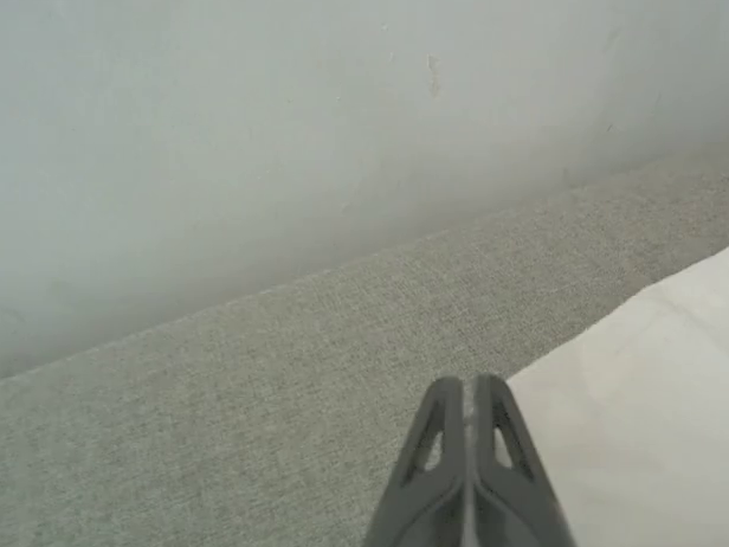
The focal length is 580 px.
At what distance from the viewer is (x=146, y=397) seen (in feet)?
0.652

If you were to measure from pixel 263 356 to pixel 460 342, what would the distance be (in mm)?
65

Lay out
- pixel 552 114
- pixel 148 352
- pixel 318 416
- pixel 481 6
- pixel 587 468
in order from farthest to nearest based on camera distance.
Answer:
pixel 552 114
pixel 481 6
pixel 148 352
pixel 318 416
pixel 587 468

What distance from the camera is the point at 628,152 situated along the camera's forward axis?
14.40 inches

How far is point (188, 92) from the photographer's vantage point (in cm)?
26.7

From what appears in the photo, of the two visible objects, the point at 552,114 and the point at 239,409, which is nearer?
the point at 239,409

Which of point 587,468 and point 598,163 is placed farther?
point 598,163

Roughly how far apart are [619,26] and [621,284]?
0.174 metres

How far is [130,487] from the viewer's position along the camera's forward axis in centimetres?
17.6

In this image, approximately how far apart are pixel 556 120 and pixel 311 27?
0.494 ft

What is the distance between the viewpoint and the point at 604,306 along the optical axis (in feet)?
0.608

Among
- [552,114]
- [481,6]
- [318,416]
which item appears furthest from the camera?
[552,114]

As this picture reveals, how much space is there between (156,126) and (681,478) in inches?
9.72

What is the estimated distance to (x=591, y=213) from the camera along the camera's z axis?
0.733 ft

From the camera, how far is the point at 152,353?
21.3cm

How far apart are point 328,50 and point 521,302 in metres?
0.146

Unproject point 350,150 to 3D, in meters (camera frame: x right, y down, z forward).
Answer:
(-0.006, -0.062, 0.310)

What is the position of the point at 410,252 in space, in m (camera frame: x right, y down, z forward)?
(0.018, -0.008, 0.225)

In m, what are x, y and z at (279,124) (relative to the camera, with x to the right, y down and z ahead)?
(-0.038, -0.069, 0.289)

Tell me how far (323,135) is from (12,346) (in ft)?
0.659

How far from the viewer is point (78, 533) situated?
16.9 centimetres

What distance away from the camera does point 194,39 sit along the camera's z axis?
25.1 centimetres

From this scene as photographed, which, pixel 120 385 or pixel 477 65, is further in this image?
pixel 477 65
